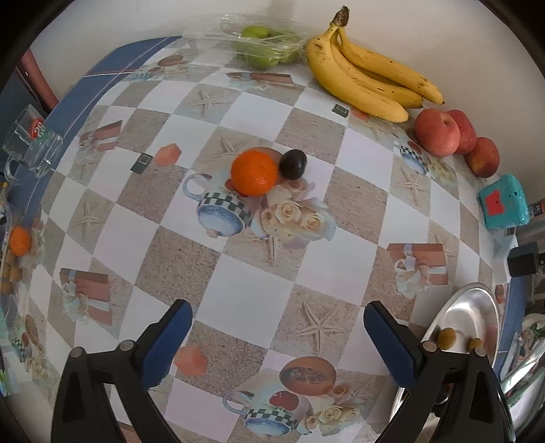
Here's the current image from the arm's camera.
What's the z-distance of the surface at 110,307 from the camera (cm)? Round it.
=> It's about 15 centimeters away.
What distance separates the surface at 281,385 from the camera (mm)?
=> About 153 millimeters from the camera.
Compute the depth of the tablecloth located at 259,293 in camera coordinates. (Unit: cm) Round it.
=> It's roughly 17 centimeters from the lens.
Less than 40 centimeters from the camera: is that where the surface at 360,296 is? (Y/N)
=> Y
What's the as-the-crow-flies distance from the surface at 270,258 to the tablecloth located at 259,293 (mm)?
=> Straight line: 31 millimeters.
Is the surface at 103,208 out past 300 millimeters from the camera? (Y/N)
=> N
